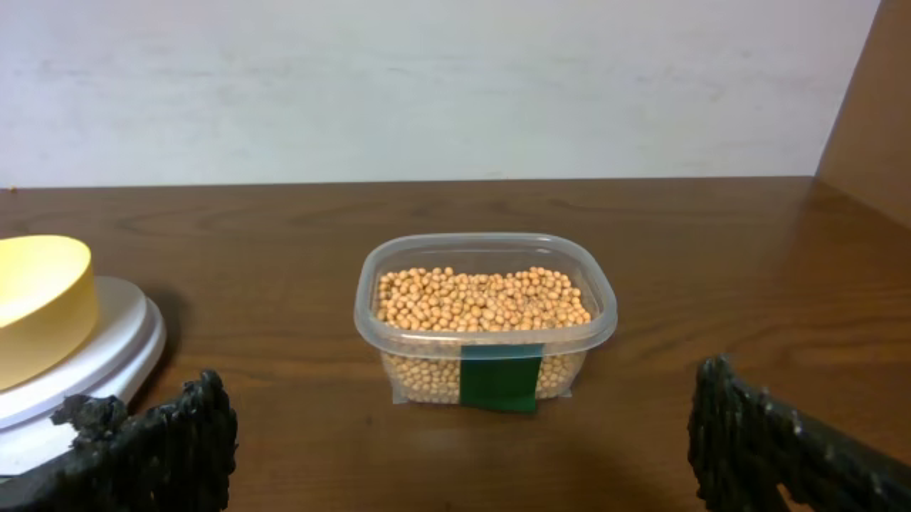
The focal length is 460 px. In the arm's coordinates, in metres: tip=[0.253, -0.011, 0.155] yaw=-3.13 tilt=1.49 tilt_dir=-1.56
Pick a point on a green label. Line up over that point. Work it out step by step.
Green label: at (500, 377)
Where the gripper would land: below the image
Gap right in the image ≈ 0.027 m
Gap up in the image ≈ 0.134 m
Image right, in the arm's axes = (cos(yaw), sin(yaw)) = (cos(-3.13), sin(-3.13)) = (-1.000, -0.012)
Image up, in the arm's axes = (-sin(yaw), cos(yaw)) = (0.012, -1.000)
Move = gap right × image right + gap up × image up = 0.027 × (-1.000, -0.012) + 0.134 × (0.012, -1.000) = (-0.025, -0.134) m
Goal = tip + move = (0.253, -0.011) + (-0.025, -0.134) = (0.228, -0.145) m
Distance to move = √((-0.025)² + (-0.134)²) = 0.136 m
Lined up already (within 0.02 m)? 0.136 ≥ 0.02, so no
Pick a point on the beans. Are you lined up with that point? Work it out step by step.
Beans: at (481, 297)
Where the gripper would land: below the image
Gap right in the image ≈ 0.018 m
Gap up in the image ≈ 0.194 m
Image right, in the arm's axes = (cos(yaw), sin(yaw)) = (cos(-3.13), sin(-3.13)) = (-1.000, -0.012)
Image up, in the arm's axes = (-sin(yaw), cos(yaw)) = (0.012, -1.000)
Move = gap right × image right + gap up × image up = 0.018 × (-1.000, -0.012) + 0.194 × (0.012, -1.000) = (-0.016, -0.194) m
Goal = tip + move = (0.253, -0.011) + (-0.016, -0.194) = (0.237, -0.205) m
Distance to move = √((-0.016)² + (-0.194)²) = 0.195 m
Lined up (within 0.02 m)? 0.195 ≥ 0.02, so no
